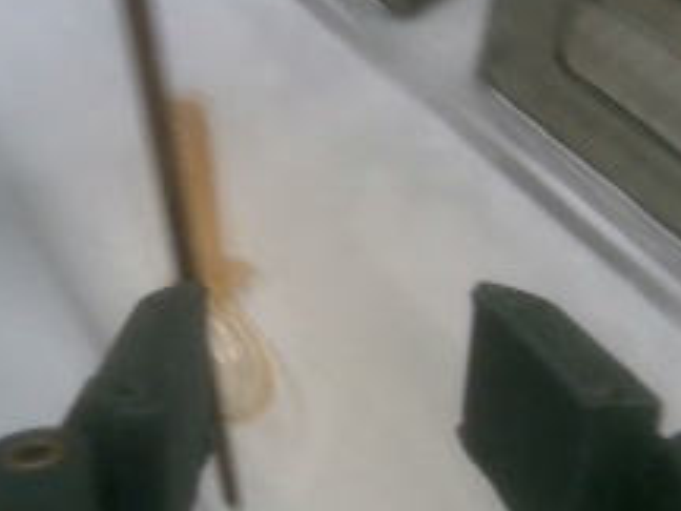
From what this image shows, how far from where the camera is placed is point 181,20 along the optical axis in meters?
0.290

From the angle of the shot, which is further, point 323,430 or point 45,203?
point 45,203

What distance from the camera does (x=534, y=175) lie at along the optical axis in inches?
9.93

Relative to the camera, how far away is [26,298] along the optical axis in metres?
0.228

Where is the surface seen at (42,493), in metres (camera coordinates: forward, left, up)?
(0.059, 0.027, -0.022)

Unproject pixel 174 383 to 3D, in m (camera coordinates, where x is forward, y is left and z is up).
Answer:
(0.074, 0.018, -0.014)

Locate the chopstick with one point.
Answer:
[159,146]

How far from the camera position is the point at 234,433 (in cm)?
20.7

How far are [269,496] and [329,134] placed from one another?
0.134 meters

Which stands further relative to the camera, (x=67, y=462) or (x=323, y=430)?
(x=323, y=430)

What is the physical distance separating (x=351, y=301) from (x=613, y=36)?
4.35 inches

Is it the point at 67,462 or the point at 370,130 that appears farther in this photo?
the point at 370,130

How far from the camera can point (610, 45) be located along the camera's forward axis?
8.38 inches

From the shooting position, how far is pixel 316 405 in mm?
211

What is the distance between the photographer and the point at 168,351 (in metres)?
0.080

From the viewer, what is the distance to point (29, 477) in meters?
0.061

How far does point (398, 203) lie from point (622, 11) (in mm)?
89

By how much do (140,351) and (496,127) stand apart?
0.208m
